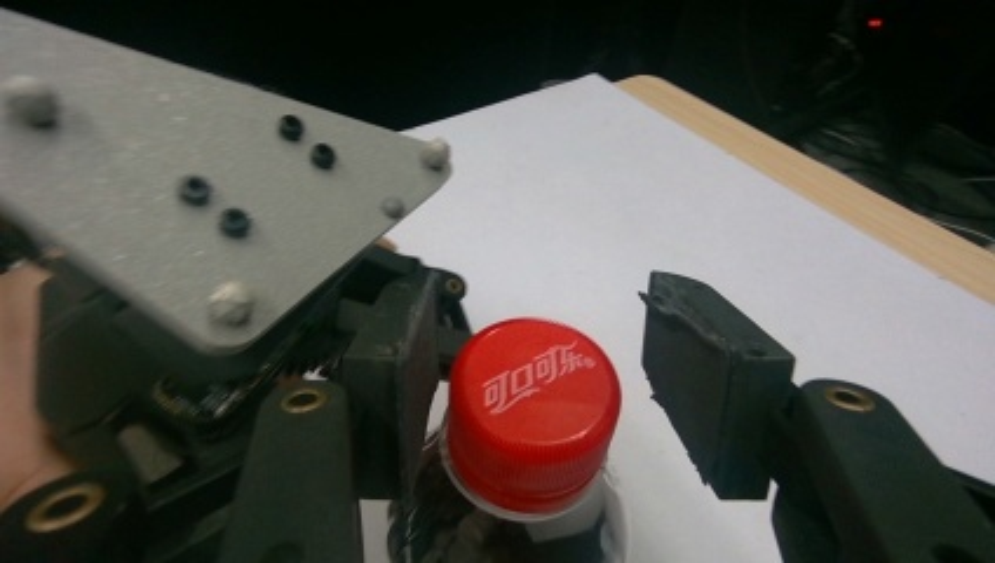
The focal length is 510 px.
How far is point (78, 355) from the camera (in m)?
0.101
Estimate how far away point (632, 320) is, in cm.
34.8
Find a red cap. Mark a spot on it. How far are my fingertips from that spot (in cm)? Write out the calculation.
Where the fingertips would meet: at (537, 310), depth ≈ 11.2 cm
Red cap: at (533, 399), depth ≈ 8.9 cm
Forward = object depth − fingertip depth = 8.9 − 11.2 = -2.3 cm
Right of the fingertips ≈ -0.2 cm
Down from the fingertips ≈ 1.4 cm
Distance = √(forward² + right² + down²) = √((-2.3)² + (-0.2)² + 1.4²) = 2.7 cm
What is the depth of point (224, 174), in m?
0.074
